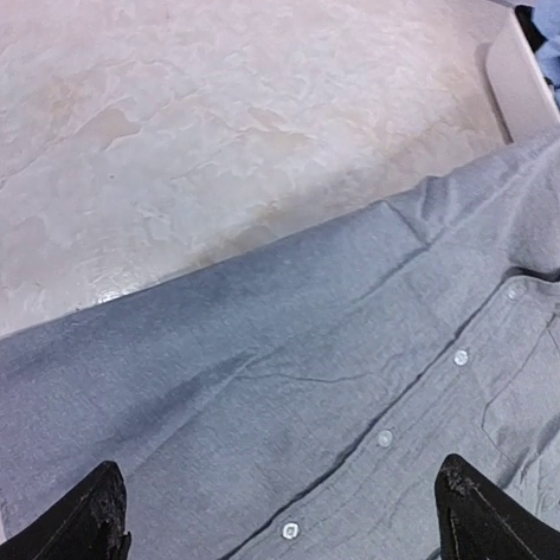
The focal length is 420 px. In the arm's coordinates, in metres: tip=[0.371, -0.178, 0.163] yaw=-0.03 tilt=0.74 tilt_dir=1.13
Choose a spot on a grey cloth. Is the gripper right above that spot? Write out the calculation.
Grey cloth: at (298, 383)
Where the gripper would land: (192, 415)
Error right in the image ≈ 0.068 m
Error up in the image ≈ 0.017 m
Image right, in the arm's axes = (cos(yaw), sin(yaw)) = (cos(-0.03), sin(-0.03)) = (1.000, -0.030)
Image up, in the arm's axes = (-sin(yaw), cos(yaw)) = (0.030, 1.000)
Move = error right × image right + error up × image up = 0.068 × (1.000, -0.030) + 0.017 × (0.030, 1.000) = (0.069, 0.015) m
New position = tip + move = (0.371, -0.178) + (0.069, 0.015) = (0.440, -0.163) m
Length of the move = √(0.069² + 0.015²) = 0.071 m
Lined up (within 0.02 m)? 0.071 ≥ 0.02, so no
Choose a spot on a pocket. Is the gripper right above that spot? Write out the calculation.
Pocket: at (542, 414)
Where the gripper would land: (192, 415)
Error right in the image ≈ 0.307 m
Error up in the image ≈ -0.035 m
Image right, in the arm's axes = (cos(yaw), sin(yaw)) = (cos(-0.03), sin(-0.03)) = (1.000, -0.030)
Image up, in the arm's axes = (-sin(yaw), cos(yaw)) = (0.030, 1.000)
Move = error right × image right + error up × image up = 0.307 × (1.000, -0.030) + (-0.035) × (0.030, 1.000) = (0.306, -0.044) m
New position = tip + move = (0.371, -0.178) + (0.306, -0.044) = (0.677, -0.222) m
Length of the move = √(0.306² + (-0.044)²) = 0.309 m
Lined up (within 0.02 m)? 0.309 ≥ 0.02, so no
